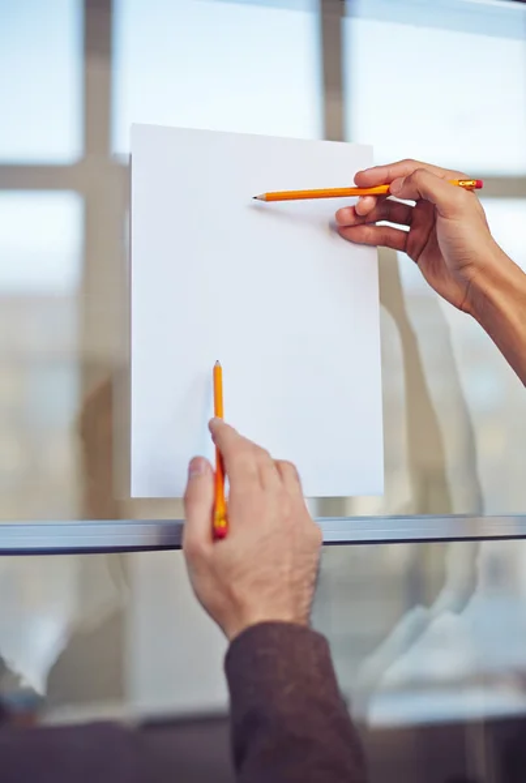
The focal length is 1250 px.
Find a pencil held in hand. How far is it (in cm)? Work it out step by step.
Location: (350, 191)
Opposite edges: (253, 196), (483, 183)
Span in pixels = sqrt((483 - 253)**2 + (196 - 183)**2) = 230 px
Real span ~ 18.8 cm
Depth = focal length * real span / span in pixels = 1250 * 18.8 / 230 = 102.2 cm
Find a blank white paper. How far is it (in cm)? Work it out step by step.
Location: (251, 311)
Opposite edges: (214, 133), (308, 496)
Span in pixels = sqrt((308 - 214)**2 + (496 - 133)**2) = 375 px
Real span ~ 30.0 cm
Depth = focal length * real span / span in pixels = 1250 * 30.0 / 375 = 100.0 cm
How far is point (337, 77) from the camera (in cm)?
111.3
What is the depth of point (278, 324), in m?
1.007
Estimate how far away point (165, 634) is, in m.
1.054
